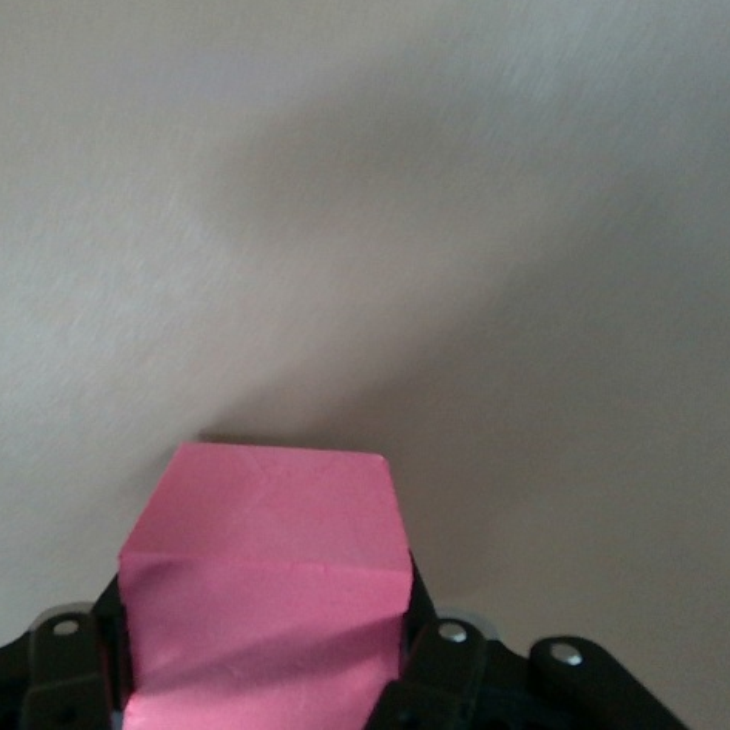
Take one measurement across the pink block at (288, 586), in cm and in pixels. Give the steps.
Actual span ≈ 6.0 cm
Opposite edges: (121, 586), (411, 586)
Span in pixels = 411 − 121 = 290 px
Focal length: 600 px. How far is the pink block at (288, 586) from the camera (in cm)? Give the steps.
Depth = focal length × actual span / span in pixels = 600 × 6.0 / 290 = 12.4 cm
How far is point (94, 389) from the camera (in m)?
0.180
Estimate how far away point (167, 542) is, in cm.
12.4
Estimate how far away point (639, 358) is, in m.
0.177
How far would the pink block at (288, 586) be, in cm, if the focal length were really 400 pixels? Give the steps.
Depth = focal length × actual span / span in pixels = 400 × 6.0 / 290 = 8.3 cm
